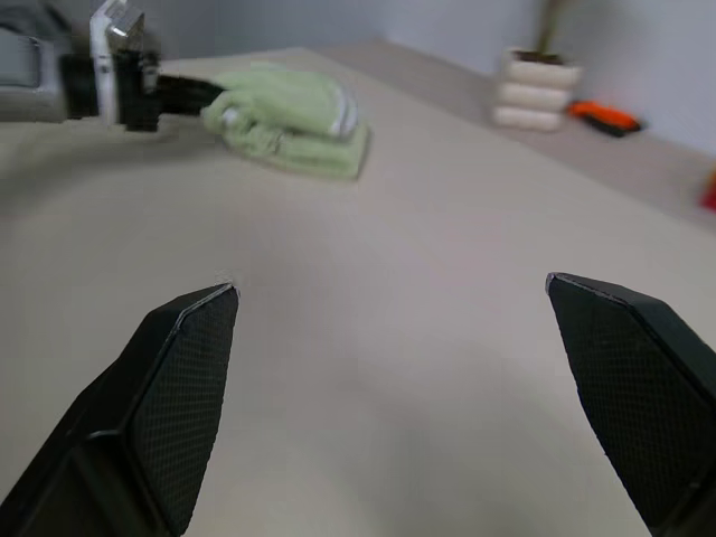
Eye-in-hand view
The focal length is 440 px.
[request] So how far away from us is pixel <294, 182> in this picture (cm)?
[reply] 40.4 cm
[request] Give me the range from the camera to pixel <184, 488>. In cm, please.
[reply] 6.9 cm
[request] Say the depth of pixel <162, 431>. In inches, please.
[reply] 2.5 in
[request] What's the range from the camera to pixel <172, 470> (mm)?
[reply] 65 mm
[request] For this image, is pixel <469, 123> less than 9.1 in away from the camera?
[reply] no
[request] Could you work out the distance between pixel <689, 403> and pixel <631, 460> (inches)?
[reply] 0.7 in
